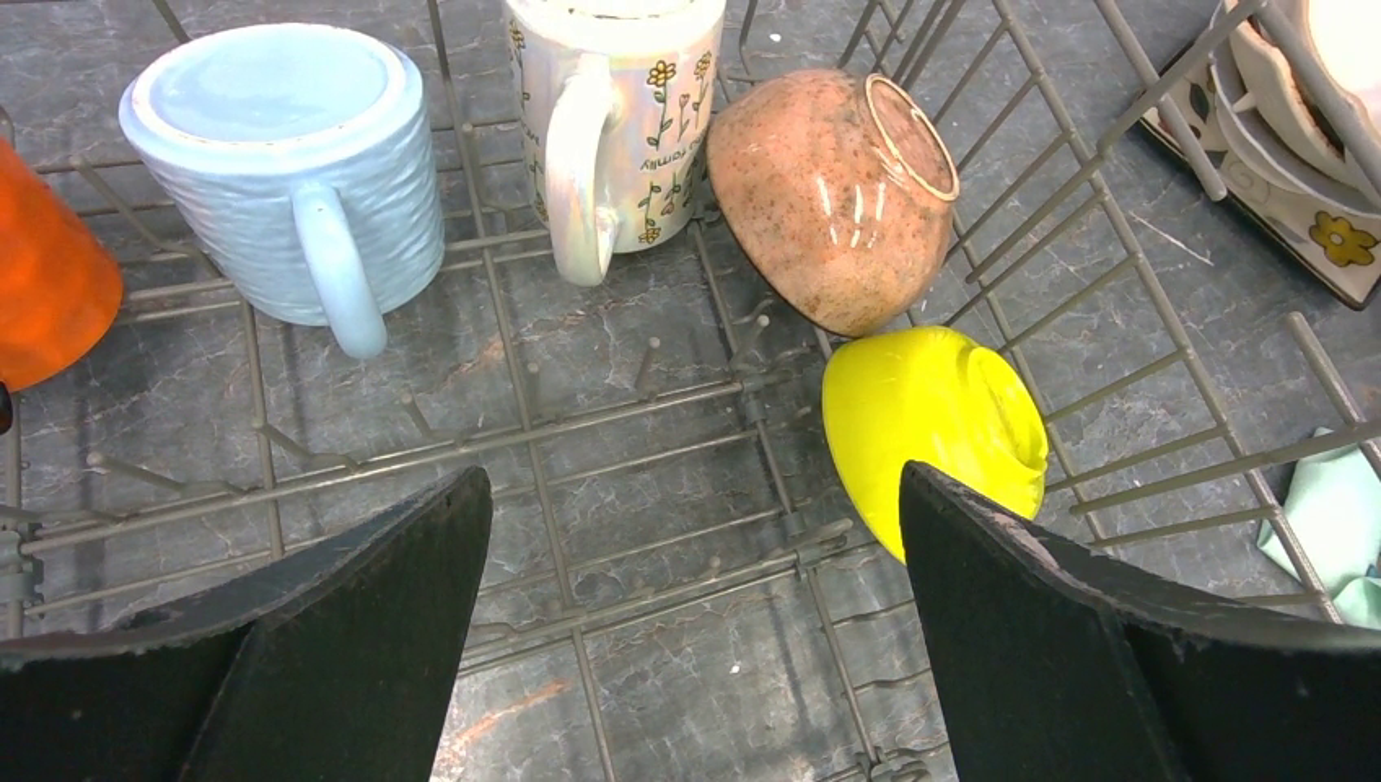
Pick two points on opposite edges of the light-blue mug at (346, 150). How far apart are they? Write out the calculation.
Actual span: about 10.1 cm
Opposite edges: (206, 249), (424, 95)
Span in pixels = sqrt((424 - 206)^2 + (249 - 95)^2) = 267 px
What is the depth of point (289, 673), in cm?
7.6
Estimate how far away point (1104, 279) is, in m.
0.275
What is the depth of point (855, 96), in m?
0.289
